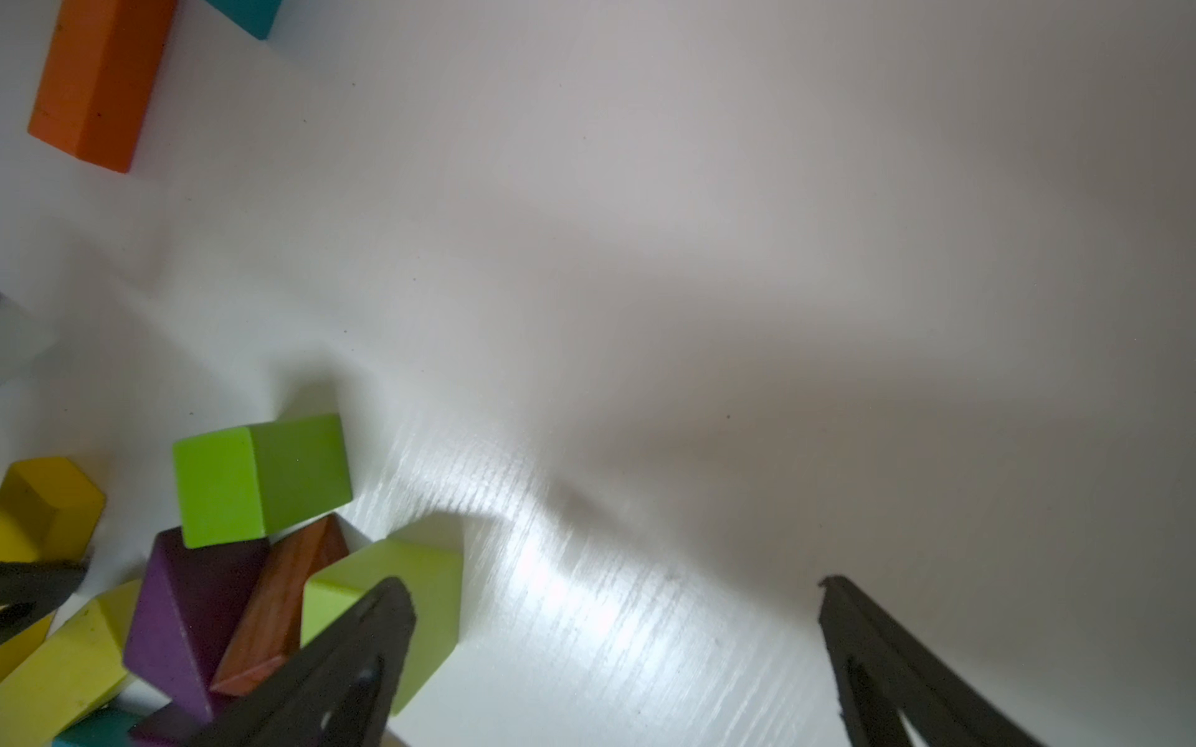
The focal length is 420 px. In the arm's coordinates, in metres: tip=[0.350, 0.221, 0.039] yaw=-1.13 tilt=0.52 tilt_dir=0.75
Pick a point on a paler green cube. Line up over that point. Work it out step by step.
Paler green cube: pixel (431, 609)
Going straight down, the gripper lands at: (622, 552)
Gap right in the image ≈ -0.053 m
Gap up in the image ≈ -0.014 m
Image right, in the arm's axes = (cos(yaw), sin(yaw)) = (cos(-1.13), sin(-1.13)) = (0.427, -0.904)
Image up, in the arm's axes = (-sin(yaw), cos(yaw)) = (0.904, 0.427)
Move = gap right · image right + gap up · image up = -0.053 · (0.427, -0.904) + (-0.014) · (0.904, 0.427) = (-0.035, 0.042) m
Target = tip + move = (0.350, 0.221) + (-0.035, 0.042) = (0.315, 0.263) m
Distance to move = √((-0.035)² + 0.042²) = 0.055 m
Already lined up (within 0.02 m)? 0.055 ≥ 0.02, so no
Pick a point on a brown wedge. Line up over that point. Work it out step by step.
Brown wedge: pixel (285, 607)
Going straight down, the gripper lands at: (622, 552)
Gap right in the image ≈ -0.098 m
Gap up in the image ≈ -0.016 m
Image right, in the arm's axes = (cos(yaw), sin(yaw)) = (cos(-1.13), sin(-1.13)) = (0.427, -0.904)
Image up, in the arm's axes = (-sin(yaw), cos(yaw)) = (0.904, 0.427)
Move = gap right · image right + gap up · image up = -0.098 · (0.427, -0.904) + (-0.016) · (0.904, 0.427) = (-0.056, 0.082) m
Target = tip + move = (0.350, 0.221) + (-0.056, 0.082) = (0.294, 0.303) m
Distance to move = √((-0.056)² + 0.082²) = 0.099 m
Already lined up (within 0.02 m)? 0.099 ≥ 0.02, so no
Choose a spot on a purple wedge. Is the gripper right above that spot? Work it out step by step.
Purple wedge: pixel (187, 621)
Going straight down, the gripper lands at: (622, 552)
Gap right in the image ≈ -0.124 m
Gap up in the image ≈ -0.019 m
Image right, in the arm's axes = (cos(yaw), sin(yaw)) = (cos(-1.13), sin(-1.13)) = (0.427, -0.904)
Image up, in the arm's axes = (-sin(yaw), cos(yaw)) = (0.904, 0.427)
Move = gap right · image right + gap up · image up = -0.124 · (0.427, -0.904) + (-0.019) · (0.904, 0.427) = (-0.070, 0.104) m
Target = tip + move = (0.350, 0.221) + (-0.070, 0.104) = (0.280, 0.325) m
Distance to move = √((-0.070)² + 0.104²) = 0.125 m
Lined up (within 0.02 m)? 0.125 ≥ 0.02, so no
